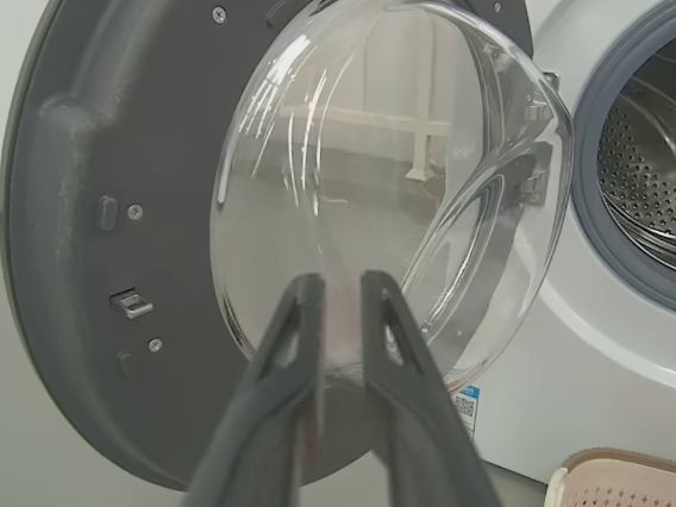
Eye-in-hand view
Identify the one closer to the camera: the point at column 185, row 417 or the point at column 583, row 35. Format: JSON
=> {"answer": "point at column 185, row 417"}
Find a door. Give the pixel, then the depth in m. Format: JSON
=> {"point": [124, 130], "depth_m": 0.276}
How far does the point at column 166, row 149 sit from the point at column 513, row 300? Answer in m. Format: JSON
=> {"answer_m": 0.298}
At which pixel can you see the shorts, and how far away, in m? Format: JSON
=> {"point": null, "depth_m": null}
